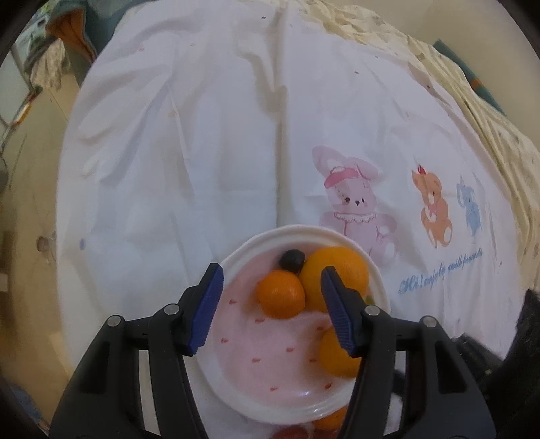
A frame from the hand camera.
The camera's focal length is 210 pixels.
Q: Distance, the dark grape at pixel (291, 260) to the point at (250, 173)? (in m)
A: 0.094
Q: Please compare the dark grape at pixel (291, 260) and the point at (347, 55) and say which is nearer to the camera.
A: dark grape at pixel (291, 260)
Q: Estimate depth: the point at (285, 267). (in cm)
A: 18.1
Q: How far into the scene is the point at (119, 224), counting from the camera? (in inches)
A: 5.7
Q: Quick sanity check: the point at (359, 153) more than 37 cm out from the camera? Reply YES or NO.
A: NO
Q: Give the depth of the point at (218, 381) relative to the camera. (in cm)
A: 12.5
